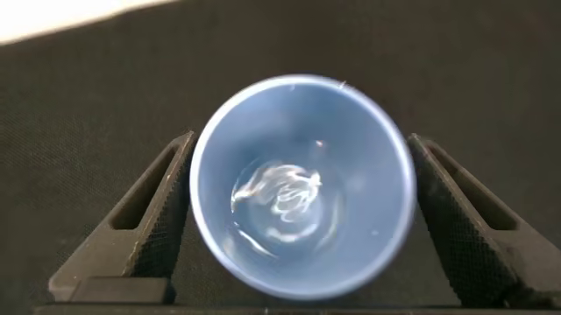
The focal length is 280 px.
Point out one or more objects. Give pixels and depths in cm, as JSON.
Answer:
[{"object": "light blue cup", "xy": [351, 131], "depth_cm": 10.7}]

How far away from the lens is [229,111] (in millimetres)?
98

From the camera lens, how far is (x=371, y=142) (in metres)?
0.103

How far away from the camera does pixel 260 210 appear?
120mm

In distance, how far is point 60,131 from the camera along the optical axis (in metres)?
0.198

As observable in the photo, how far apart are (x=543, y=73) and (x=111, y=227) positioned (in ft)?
1.003

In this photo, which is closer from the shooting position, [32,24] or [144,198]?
[144,198]

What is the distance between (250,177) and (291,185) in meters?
0.018

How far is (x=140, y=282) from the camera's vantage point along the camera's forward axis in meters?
0.063

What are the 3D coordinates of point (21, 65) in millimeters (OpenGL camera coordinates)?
(-194, 70, -214)

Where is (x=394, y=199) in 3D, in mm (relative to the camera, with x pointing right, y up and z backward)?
(40, -14, -93)

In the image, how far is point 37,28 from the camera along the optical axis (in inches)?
8.88

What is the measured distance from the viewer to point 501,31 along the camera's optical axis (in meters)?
0.232

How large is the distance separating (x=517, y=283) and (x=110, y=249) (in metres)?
0.099

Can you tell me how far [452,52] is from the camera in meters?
0.225

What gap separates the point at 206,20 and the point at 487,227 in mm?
231

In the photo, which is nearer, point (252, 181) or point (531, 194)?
point (252, 181)

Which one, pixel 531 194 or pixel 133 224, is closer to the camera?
pixel 133 224
